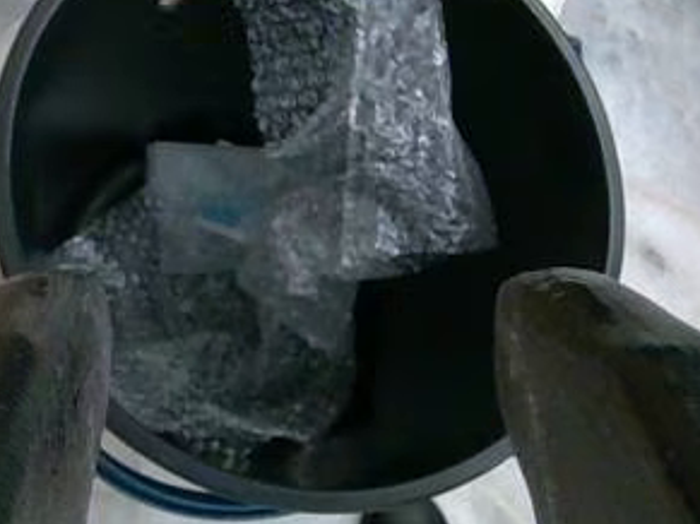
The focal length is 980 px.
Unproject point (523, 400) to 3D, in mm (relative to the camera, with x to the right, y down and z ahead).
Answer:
(17, 14, 98)

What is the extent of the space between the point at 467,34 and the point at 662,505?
0.45 m

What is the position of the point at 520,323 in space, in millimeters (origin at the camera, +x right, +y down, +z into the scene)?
(16, 6, 98)

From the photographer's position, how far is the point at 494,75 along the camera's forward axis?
19.85 inches

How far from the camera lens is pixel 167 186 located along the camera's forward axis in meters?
0.65

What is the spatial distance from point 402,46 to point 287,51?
0.06m

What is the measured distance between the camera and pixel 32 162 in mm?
440

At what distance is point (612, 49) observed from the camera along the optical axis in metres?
0.83

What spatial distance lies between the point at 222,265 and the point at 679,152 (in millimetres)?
413

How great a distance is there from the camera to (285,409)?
0.63 metres

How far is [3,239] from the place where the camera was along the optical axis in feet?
1.21

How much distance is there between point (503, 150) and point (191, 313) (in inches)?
9.39

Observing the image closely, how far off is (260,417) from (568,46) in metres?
0.30

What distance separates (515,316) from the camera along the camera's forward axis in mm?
101

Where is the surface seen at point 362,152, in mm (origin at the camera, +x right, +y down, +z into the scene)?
(5, -55, 492)

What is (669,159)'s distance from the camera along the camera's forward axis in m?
0.83

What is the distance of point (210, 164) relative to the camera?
0.65 metres
